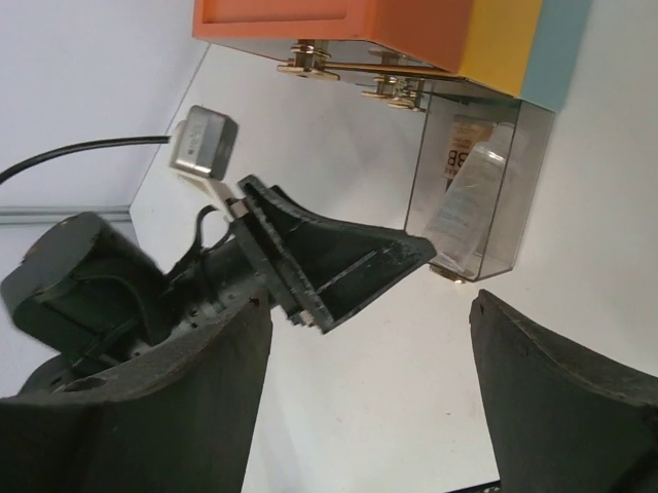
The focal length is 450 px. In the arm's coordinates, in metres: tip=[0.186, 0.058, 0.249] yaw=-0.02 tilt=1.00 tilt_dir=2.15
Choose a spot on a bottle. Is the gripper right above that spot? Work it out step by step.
Bottle: at (458, 226)
Spot straight below the gripper: (587, 239)
Gap right in the image: about -0.089 m
Gap up in the image: about 0.007 m
Image right, in the arm's axes = (cos(yaw), sin(yaw)) = (cos(-0.02), sin(-0.02)) = (1.000, -0.020)
Image up, in the arm's axes = (-sin(yaw), cos(yaw)) = (0.020, 1.000)
Move = gap right * image right + gap up * image up = -0.089 * (1.000, -0.020) + 0.007 * (0.020, 1.000) = (-0.089, 0.009) m
Target = tip + move = (0.186, 0.058) + (-0.089, 0.009) = (0.097, 0.067) m
Distance to move = sqrt((-0.089)^2 + 0.009^2) = 0.089 m
Lined up (within 0.02 m)? 0.089 >= 0.02, so no
